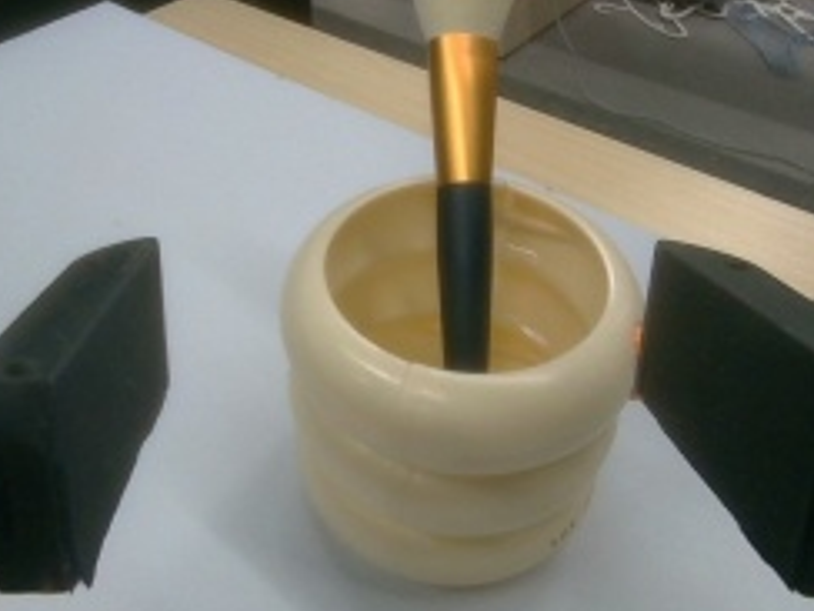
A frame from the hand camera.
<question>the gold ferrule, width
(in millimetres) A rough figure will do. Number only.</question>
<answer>17</answer>
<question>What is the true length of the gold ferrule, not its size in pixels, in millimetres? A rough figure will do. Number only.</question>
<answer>46</answer>
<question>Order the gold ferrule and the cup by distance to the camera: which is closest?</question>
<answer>cup</answer>
